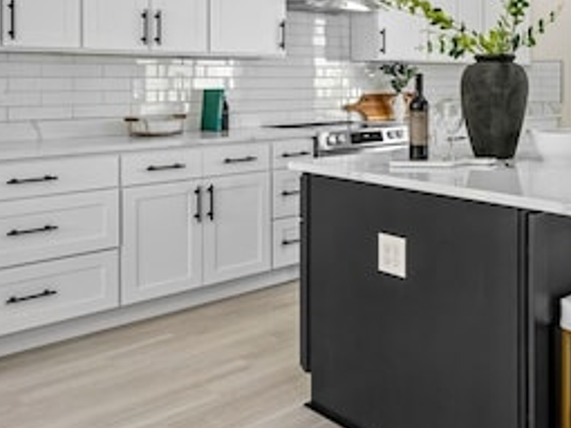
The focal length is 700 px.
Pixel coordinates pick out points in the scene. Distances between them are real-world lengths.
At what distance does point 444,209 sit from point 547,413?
0.65m

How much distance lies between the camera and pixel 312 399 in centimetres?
281

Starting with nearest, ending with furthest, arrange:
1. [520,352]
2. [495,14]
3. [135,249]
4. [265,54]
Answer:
[520,352], [135,249], [265,54], [495,14]

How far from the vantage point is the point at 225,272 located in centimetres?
408

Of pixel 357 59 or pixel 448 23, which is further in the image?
pixel 357 59

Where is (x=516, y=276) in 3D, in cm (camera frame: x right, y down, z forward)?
(63, 18, 188)

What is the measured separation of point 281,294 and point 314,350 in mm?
1483

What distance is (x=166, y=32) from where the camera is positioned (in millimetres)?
4066

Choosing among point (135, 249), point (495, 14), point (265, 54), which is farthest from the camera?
point (495, 14)

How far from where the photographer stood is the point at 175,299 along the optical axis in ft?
13.3

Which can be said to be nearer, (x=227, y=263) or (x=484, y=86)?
(x=484, y=86)

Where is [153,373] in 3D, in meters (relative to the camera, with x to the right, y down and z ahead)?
(-0.51, 0.65, 3.28)

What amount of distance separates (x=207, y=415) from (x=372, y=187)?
3.56 feet

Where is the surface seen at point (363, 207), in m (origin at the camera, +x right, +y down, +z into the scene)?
(0.27, -0.02, 2.41)

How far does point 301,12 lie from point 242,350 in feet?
8.37

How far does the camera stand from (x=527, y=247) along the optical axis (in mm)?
1848

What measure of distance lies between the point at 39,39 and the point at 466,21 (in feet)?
11.0

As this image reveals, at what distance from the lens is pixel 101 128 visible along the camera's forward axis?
428 centimetres

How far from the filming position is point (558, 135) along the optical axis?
93.8 inches

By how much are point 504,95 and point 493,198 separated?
0.73 metres

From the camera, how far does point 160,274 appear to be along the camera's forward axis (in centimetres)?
388

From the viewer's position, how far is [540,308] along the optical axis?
191 cm

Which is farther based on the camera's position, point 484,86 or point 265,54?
point 265,54
